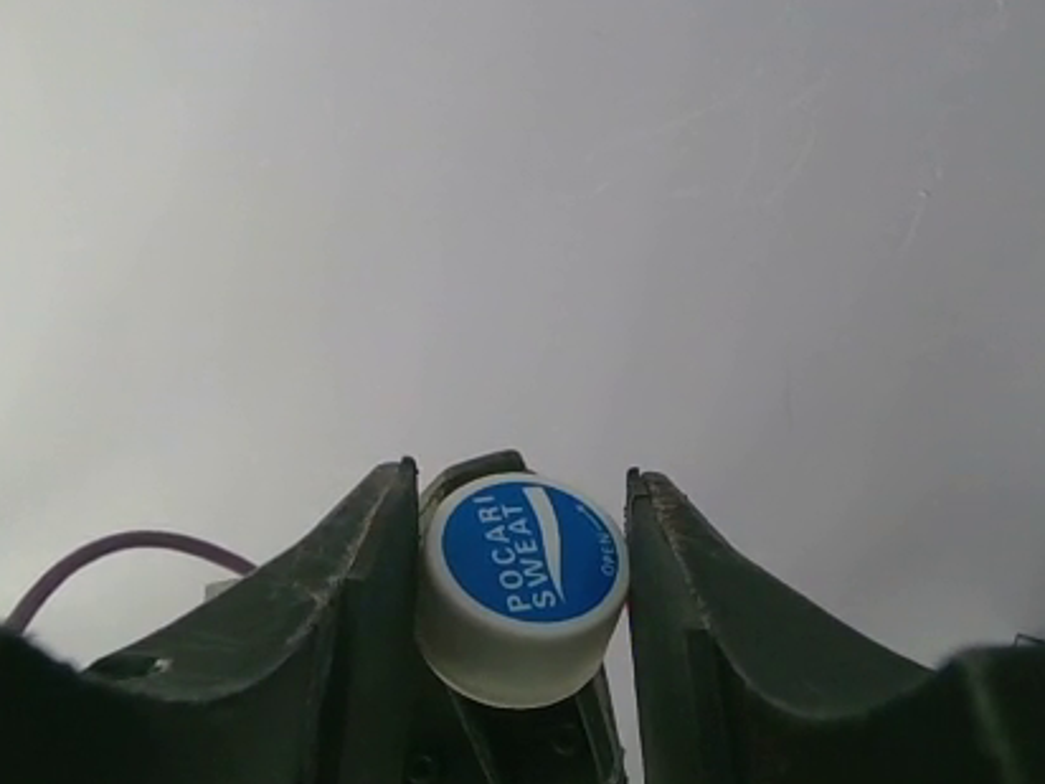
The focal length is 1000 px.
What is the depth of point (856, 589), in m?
0.734
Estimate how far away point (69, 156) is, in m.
0.716
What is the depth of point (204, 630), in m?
0.084
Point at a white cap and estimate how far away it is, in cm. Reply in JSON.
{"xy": [526, 582], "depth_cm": 13.2}
